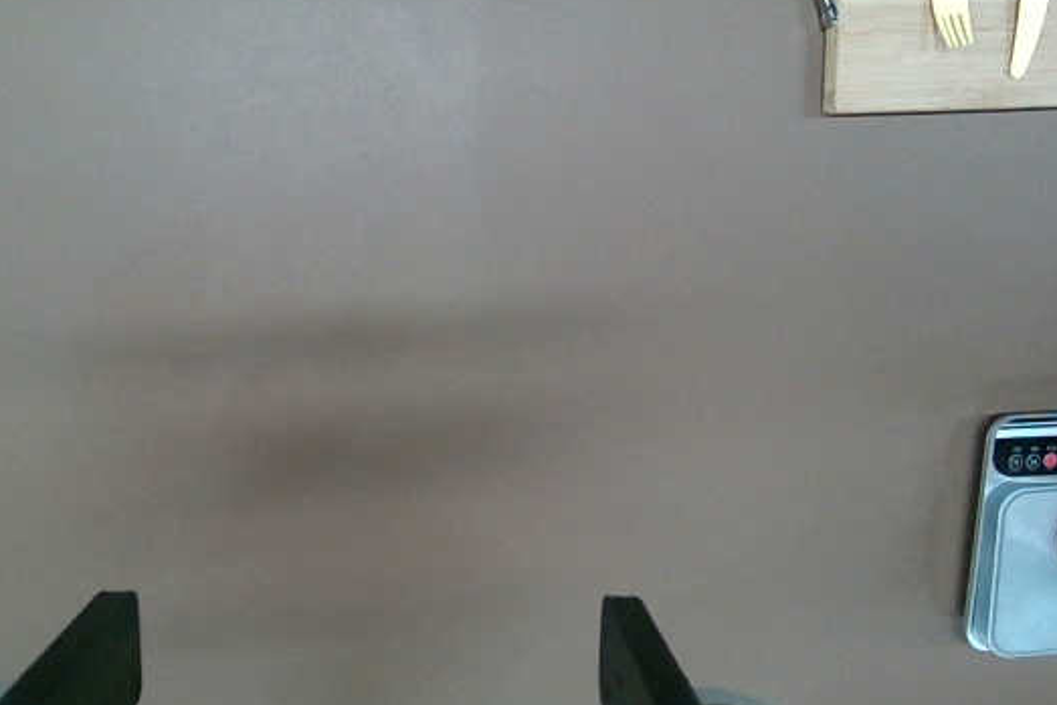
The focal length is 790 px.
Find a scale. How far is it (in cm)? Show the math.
Location: (1015, 572)
Edge pixels: (1014, 415), (1014, 655)
Size in the image = 655 - 415 = 240 px
Real size ≈ 19.7 cm
Distance = focal length * real size / size in the image = 790 * 19.7 / 240 = 64.8 cm
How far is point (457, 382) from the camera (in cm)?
58.0
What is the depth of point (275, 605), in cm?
60.1
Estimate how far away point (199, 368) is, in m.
0.562
